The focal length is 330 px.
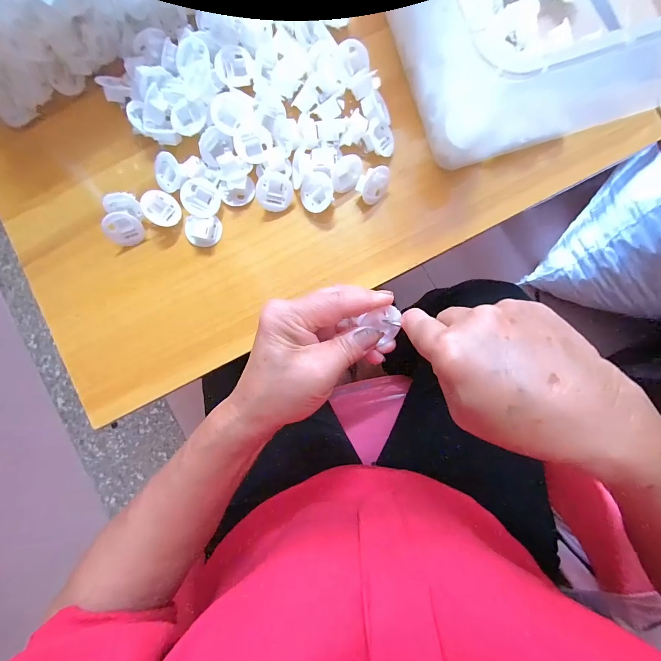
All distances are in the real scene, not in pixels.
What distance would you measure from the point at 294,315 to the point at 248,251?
0.466ft

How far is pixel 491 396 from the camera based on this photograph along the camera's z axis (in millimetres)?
162

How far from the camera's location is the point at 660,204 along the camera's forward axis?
1.810 ft

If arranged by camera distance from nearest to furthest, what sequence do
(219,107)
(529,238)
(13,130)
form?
(219,107) → (13,130) → (529,238)

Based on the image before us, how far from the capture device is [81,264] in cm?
31.7

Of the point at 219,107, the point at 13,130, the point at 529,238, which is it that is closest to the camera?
the point at 219,107

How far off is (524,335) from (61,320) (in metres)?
0.38

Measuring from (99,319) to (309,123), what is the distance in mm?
267

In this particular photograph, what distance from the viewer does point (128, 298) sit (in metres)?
0.31

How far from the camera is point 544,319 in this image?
7.02 inches

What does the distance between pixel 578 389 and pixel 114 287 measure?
1.190 feet

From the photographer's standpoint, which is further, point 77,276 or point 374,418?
point 374,418

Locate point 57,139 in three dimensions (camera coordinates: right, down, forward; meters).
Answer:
(-0.265, -0.186, 0.323)

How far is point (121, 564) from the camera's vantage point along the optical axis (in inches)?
8.67

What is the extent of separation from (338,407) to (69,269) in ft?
1.13

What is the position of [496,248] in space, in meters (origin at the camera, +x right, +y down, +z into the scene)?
(0.419, -0.207, 0.838)

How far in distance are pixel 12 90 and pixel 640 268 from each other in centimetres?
92.2

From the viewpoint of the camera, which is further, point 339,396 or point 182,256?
point 339,396

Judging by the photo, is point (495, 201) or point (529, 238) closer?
point (495, 201)

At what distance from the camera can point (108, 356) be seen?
0.31m

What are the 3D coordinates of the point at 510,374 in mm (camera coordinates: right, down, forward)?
(86, 21, 158)

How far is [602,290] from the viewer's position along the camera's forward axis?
0.68 m

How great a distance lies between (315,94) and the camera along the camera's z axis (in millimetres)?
304
